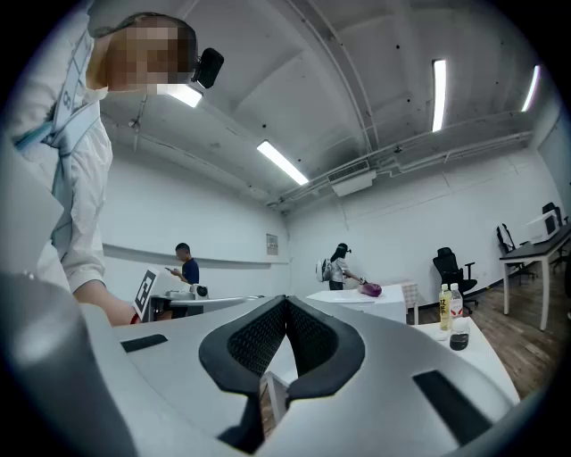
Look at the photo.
How far into the scene is the surface at (x=182, y=256), counting from the camera (m)? Tell me briefly. In camera coordinates, the surface at (x=182, y=256) has a depth of 1.42 m.
How far into the scene is the distant eggplant at (x=371, y=288), counting from the camera (m)? Tell me briefly. In camera coordinates, the distant eggplant at (x=371, y=288) has a depth of 0.43 m.
How far into the scene is the surface at (x=191, y=265), counting from the camera (m)? Tell me briefly. In camera coordinates, the surface at (x=191, y=265) has a depth of 1.43 m.
